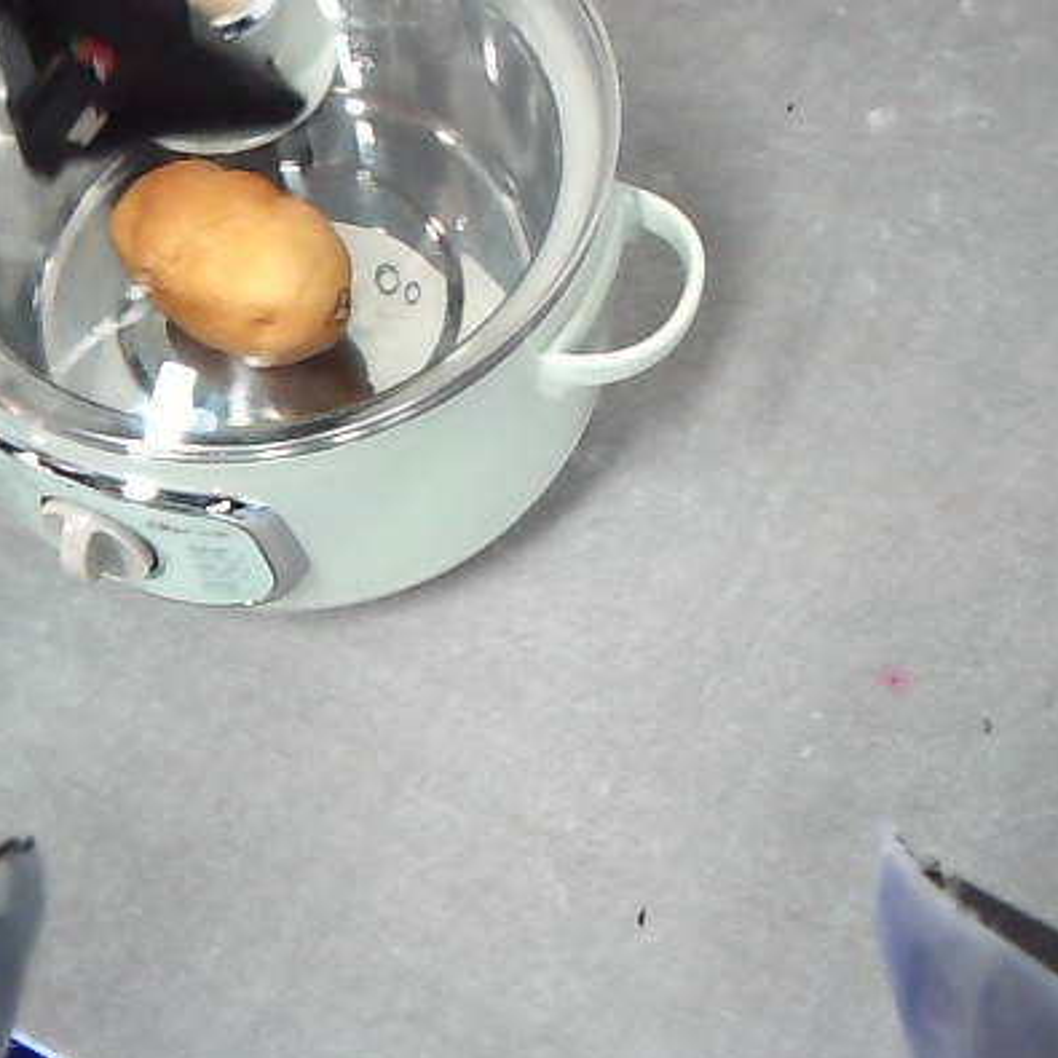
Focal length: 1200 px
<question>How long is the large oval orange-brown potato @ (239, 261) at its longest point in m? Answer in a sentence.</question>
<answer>The maximum extent of the large oval orange-brown potato @ (239, 261) is roughly 0.090m.</answer>
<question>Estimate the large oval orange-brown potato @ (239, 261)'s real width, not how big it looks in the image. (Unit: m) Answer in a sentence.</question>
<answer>For the large oval orange-brown potato @ (239, 261), the width is 0.058m.</answer>
